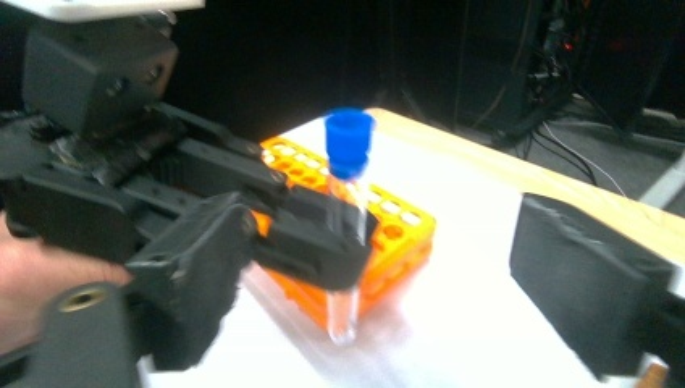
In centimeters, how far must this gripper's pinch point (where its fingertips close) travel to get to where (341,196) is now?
1.4

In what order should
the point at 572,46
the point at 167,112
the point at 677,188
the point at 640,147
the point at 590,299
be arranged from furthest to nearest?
the point at 572,46, the point at 640,147, the point at 677,188, the point at 167,112, the point at 590,299

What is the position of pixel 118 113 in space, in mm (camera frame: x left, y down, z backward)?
(86, -31, -135)

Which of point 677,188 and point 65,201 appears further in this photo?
point 677,188

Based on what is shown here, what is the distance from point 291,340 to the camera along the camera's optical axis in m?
0.269

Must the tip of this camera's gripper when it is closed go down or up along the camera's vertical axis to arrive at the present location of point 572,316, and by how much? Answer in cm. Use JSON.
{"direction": "down", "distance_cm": 1.8}

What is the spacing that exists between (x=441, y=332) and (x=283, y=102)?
45.93 inches

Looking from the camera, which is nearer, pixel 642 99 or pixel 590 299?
pixel 590 299

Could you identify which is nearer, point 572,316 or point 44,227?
point 572,316

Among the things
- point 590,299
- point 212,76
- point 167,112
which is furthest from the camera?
point 212,76

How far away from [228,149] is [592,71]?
2045 millimetres

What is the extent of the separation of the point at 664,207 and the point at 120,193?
5.234 ft

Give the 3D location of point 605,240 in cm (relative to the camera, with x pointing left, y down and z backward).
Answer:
(-5.3, 0.9, -6.9)

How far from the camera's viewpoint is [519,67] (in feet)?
4.403

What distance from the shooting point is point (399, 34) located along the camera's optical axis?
4.641 ft

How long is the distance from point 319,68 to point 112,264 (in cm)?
134.9

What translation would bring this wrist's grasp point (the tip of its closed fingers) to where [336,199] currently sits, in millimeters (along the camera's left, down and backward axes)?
(11, -6, -9)

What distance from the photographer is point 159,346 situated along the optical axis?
6.7 cm

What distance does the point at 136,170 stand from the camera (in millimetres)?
129

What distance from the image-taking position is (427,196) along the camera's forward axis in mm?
394

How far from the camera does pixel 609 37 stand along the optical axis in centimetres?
153.1

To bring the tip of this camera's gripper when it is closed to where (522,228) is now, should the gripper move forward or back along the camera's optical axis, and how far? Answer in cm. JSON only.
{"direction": "back", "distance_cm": 2.3}

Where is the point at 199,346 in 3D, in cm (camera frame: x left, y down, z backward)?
(2.9, 3.1, -7.2)

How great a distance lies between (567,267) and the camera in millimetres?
75

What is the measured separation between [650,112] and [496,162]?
1847mm

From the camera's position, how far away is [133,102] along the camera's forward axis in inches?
5.53

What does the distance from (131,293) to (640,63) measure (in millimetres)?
1753
